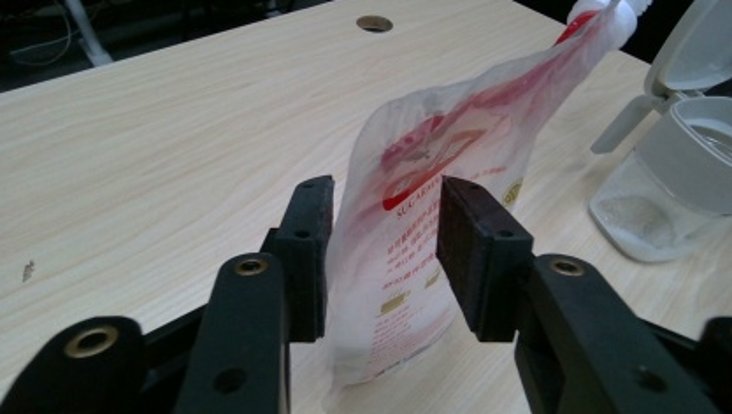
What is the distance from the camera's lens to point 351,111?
0.386 meters

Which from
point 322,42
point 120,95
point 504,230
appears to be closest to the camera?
point 504,230

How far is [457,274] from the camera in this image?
9.8 centimetres

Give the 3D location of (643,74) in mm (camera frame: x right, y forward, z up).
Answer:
(362, 497, 173)

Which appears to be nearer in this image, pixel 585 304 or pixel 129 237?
pixel 585 304

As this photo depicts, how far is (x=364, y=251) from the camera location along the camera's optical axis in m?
0.115

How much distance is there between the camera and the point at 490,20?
55.4 cm

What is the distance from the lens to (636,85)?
0.478 metres

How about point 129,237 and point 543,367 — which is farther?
point 129,237

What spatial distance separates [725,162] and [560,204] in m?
0.118

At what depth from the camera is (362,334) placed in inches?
6.15

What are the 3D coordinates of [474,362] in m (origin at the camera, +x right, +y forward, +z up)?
(0.068, 0.238, -0.097)

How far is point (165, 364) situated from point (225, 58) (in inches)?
16.73

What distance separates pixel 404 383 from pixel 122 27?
6.464ft

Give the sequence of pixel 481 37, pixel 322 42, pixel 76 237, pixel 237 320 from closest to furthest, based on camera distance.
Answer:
pixel 237 320
pixel 76 237
pixel 322 42
pixel 481 37

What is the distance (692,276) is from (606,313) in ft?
1.053

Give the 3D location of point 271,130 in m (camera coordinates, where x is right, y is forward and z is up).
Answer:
(-0.088, 0.355, 0.071)

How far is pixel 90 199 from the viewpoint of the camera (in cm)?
28.6

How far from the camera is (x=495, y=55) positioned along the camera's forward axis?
1.604 ft

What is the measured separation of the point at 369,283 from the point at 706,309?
0.294 m

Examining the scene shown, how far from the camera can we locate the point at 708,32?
24.0 centimetres

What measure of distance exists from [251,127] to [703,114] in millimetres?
356

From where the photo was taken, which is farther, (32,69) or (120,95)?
(32,69)
